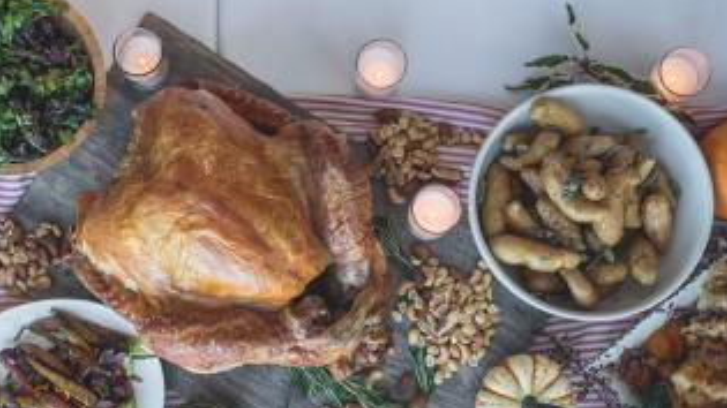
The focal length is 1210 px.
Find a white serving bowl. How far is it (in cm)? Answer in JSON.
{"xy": [663, 150], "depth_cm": 121.8}
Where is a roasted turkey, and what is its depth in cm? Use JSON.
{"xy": [236, 236], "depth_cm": 112.4}
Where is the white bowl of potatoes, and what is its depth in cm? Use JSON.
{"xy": [591, 204], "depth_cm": 117.9}
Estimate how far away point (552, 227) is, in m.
1.203
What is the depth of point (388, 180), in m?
1.302
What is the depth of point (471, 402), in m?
1.310
